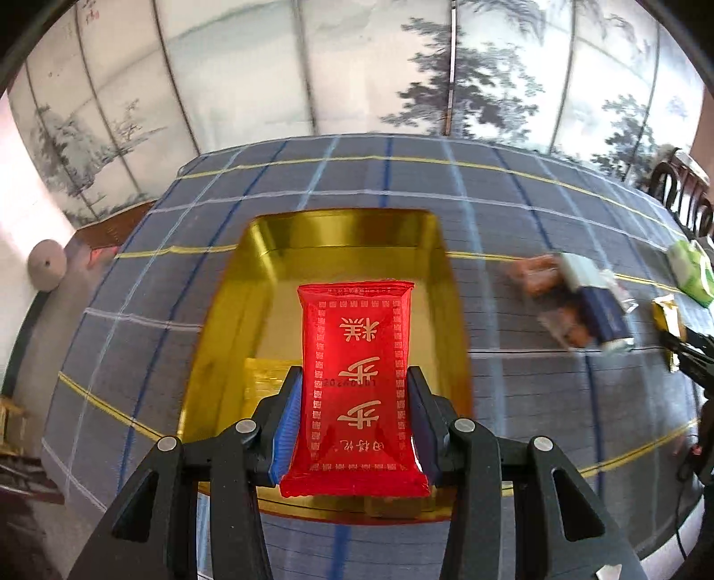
depth to the point at (506,426): 16 cm
lens-to-point at (301,383) distance: 11 cm
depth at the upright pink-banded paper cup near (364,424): not in the image
the open gold tin near (263,250) distance to camera: 26 cm
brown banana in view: no
red snack packet (x, y): (355,384)
